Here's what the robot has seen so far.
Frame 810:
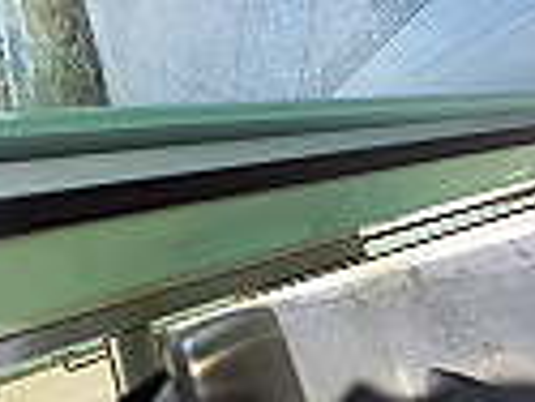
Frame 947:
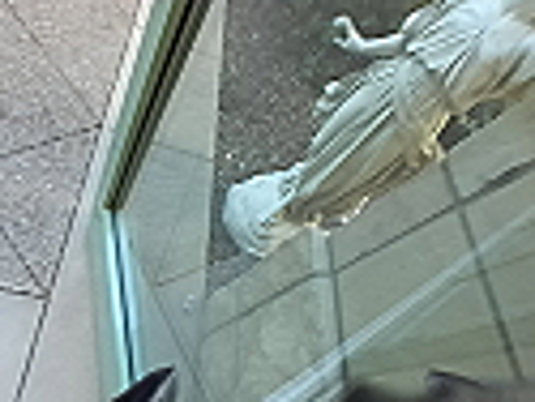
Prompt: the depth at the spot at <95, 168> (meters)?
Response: Close to 1.334 m.

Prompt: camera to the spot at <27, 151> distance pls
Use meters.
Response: Close to 1.305 m.

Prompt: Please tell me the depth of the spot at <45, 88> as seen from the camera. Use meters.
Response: Close to 1.476 m.

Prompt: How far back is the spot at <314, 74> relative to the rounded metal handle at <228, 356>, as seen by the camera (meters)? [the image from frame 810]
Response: The spot at <314, 74> is farther by 1.116 m.

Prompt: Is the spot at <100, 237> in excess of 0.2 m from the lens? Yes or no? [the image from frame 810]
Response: no

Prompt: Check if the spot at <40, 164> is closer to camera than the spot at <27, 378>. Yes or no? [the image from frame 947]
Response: no

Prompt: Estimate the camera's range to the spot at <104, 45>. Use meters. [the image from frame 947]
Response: Somewhere near 1.726 m.

